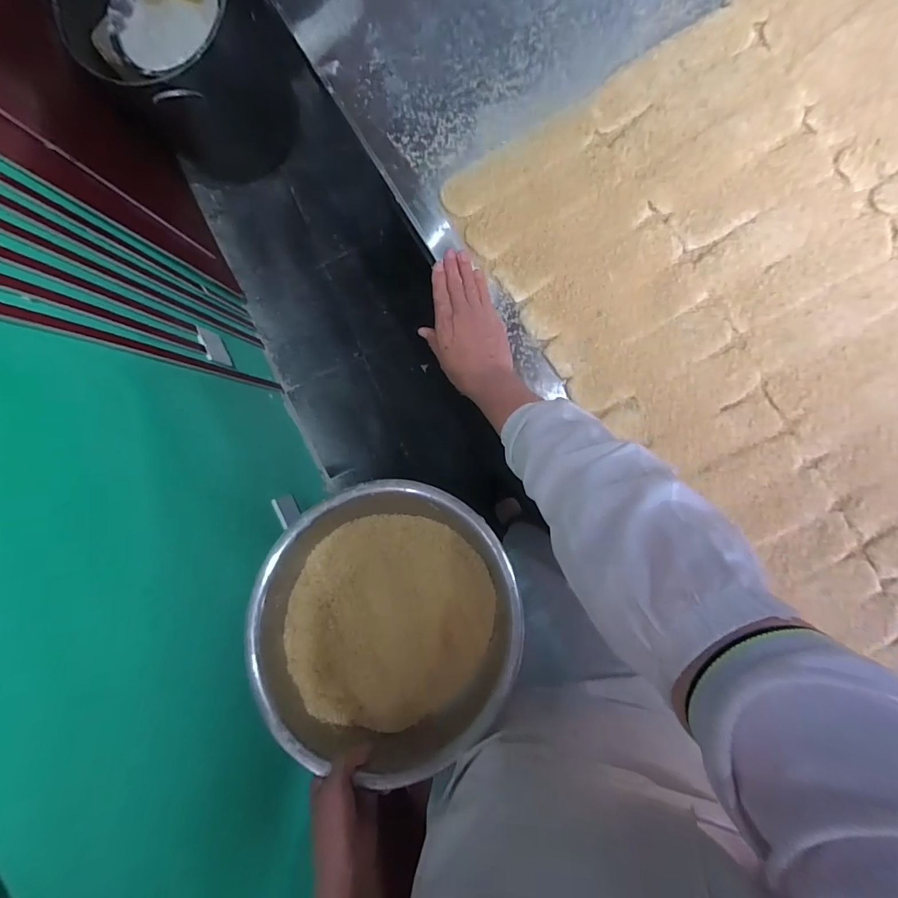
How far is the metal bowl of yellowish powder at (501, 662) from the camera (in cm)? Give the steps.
Opposite edges: (383, 479), (383, 791)
Actual size: about 40.5 cm
Apparent size = 791 - 479 = 312 px
Focal length: about 450 px
Distance from the camera = focal length * actual size / apparent size = 450 * 40.5 / 312 = 58.4 cm
